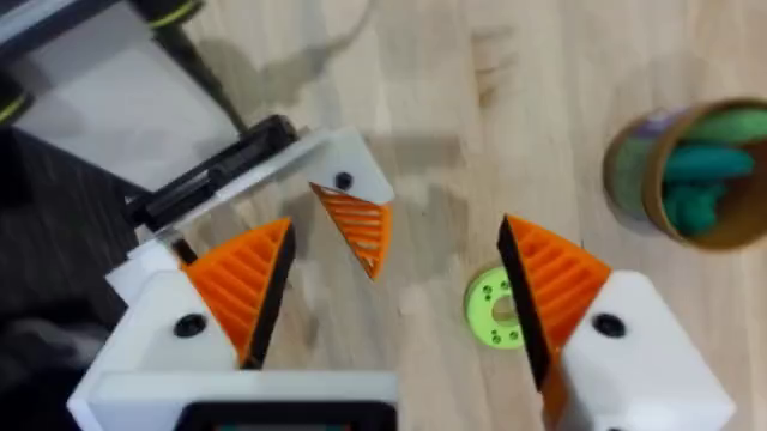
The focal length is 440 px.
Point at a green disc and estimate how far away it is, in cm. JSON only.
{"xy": [496, 329], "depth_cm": 46.1}
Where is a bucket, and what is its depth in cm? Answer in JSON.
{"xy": [648, 139], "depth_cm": 39.7}
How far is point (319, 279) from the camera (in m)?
0.456
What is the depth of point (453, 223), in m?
0.458
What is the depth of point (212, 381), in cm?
10.3
